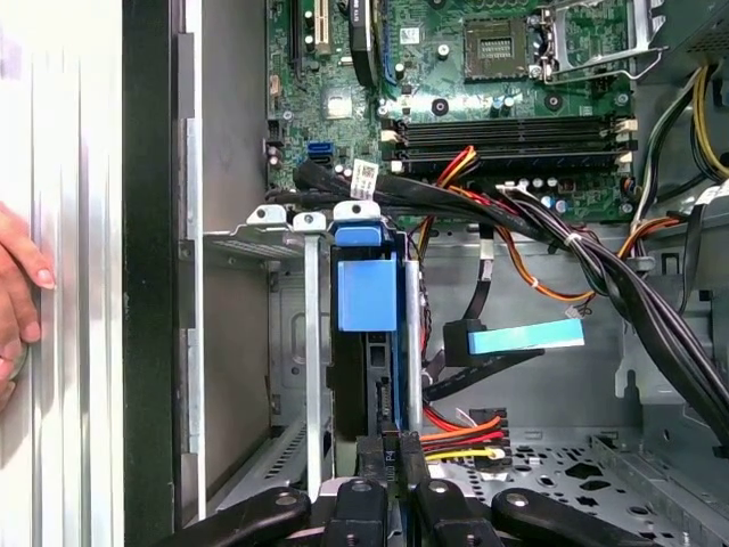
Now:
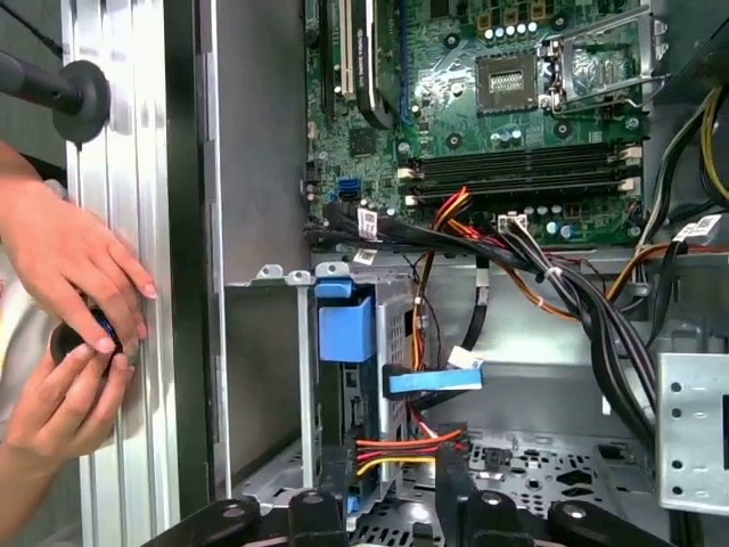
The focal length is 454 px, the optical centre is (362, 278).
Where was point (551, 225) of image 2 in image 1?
[547, 199]
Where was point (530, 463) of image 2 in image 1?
[530, 459]
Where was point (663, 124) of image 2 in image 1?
[645, 105]
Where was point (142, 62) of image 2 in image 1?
out of view
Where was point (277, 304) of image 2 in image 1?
[239, 283]
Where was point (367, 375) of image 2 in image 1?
[397, 350]
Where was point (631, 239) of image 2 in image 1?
[622, 217]
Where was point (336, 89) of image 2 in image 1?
[307, 39]
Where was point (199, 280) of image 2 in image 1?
[169, 220]
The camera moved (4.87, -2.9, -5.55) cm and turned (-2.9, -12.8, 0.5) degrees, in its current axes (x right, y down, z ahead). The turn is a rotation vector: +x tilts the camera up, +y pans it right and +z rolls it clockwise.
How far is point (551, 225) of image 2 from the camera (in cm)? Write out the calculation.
Match in image 1: (547, 199)
Lens distortion: small
Without the rotation = (547, 199) rotated by (2.9, 12.8, -0.5) degrees = (682, 161)
Shift in x = 682 - 551 = 131 px
Pixels from centre = 682 - 362 = 320 px
Depth = (focal length * move right - pixels from centre * move ahead) / shift = (454 * 4.87 - 320 * (-5.55)) / 131 = (2210.98 - (-1776)) / 131 = 3986.98 / 131 = 30.4 cm
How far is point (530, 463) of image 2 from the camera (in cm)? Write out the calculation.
Match in image 1: (530, 459)
Lens distortion: small
Without the rotation = (530, 459) rotated by (2.9, 12.8, -0.5) degrees = (655, 450)
Shift in x = 655 - 530 = 125 px
Pixels from centre = 655 - 362 = 293 px
Depth = (focal length * move right - pixels from centre * move ahead) / shift = (454 * 4.87 - 293 * (-5.55)) / 125 = (2210.98 - (-1626.15)) / 125 = 3837.13 / 125 = 30.7 cm
